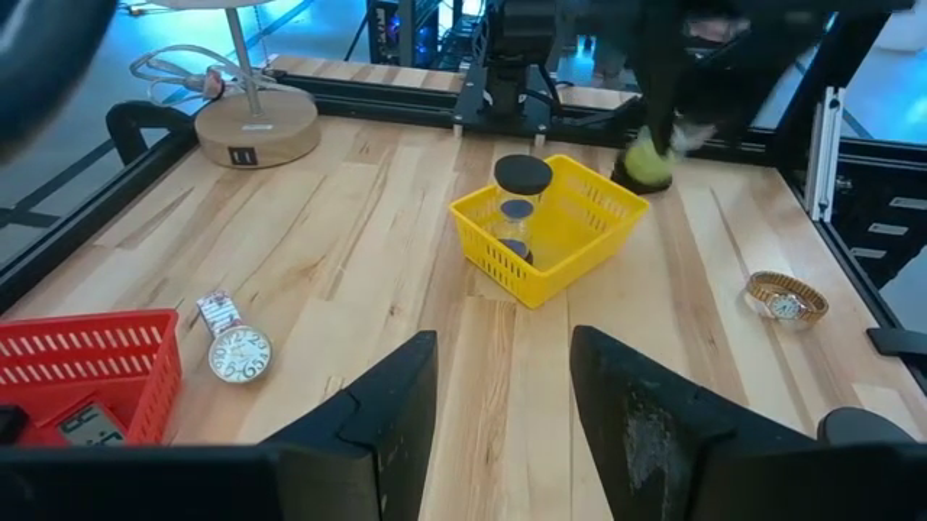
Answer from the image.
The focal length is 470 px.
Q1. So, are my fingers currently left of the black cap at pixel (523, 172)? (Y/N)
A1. Y.

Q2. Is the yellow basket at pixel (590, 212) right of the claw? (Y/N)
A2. Y.

